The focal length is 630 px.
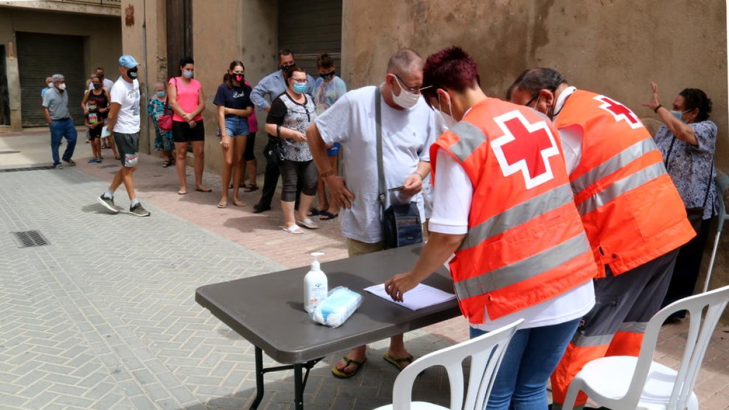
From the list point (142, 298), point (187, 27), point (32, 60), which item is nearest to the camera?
point (142, 298)

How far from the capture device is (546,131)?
2.28 meters

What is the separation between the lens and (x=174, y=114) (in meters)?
9.47

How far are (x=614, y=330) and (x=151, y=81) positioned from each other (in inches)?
507

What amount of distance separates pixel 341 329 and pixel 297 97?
17.4 feet

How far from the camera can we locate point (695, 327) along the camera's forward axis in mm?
2373

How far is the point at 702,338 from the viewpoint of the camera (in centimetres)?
240

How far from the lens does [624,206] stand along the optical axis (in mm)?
2828

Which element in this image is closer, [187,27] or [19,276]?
[19,276]

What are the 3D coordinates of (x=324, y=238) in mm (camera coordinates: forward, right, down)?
(7328, -470, 388)

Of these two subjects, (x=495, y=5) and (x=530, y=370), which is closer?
(x=530, y=370)

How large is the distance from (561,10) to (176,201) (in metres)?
6.06

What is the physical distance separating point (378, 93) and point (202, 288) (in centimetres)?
155

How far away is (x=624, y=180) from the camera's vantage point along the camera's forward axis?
2.83 metres

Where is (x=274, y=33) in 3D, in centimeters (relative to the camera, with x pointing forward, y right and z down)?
(1102, -158, -300)

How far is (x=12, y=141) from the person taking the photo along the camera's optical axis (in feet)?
59.8

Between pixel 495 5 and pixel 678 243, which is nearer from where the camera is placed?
pixel 678 243

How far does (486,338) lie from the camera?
6.15 feet

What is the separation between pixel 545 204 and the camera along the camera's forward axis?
2.21 metres

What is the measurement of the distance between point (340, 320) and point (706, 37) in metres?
3.98

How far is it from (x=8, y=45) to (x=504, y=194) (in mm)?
22811

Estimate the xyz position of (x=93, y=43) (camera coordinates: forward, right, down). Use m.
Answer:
(22.59, -9.72, -5.79)

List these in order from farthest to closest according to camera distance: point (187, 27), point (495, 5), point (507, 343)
point (187, 27) > point (495, 5) > point (507, 343)
